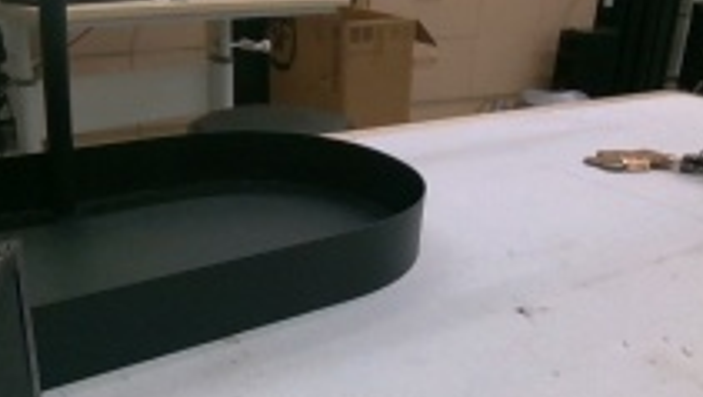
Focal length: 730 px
Looking at pixel 241,268 and pixel 484,188, the one further back is pixel 484,188.
Of pixel 234,368 and pixel 148,251, the more remote from the camera is pixel 148,251.
When pixel 561,248 and pixel 324,315 are compared by camera distance, the farther is pixel 561,248.
The distance from the camera to pixel 48,191 is 34.9cm.
